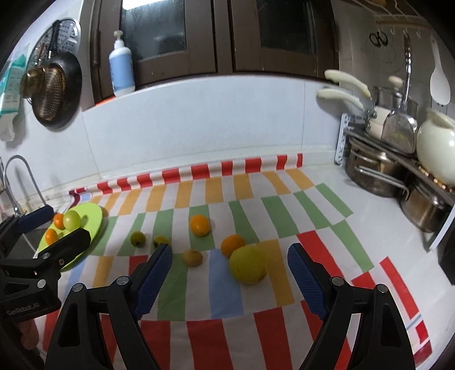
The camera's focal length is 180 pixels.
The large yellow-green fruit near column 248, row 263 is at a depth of 19 centimetres.
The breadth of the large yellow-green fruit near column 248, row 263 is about 5 centimetres.
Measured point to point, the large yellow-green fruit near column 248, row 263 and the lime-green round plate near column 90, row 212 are 39 centimetres apart.
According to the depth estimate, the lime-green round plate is 33 centimetres from the camera.
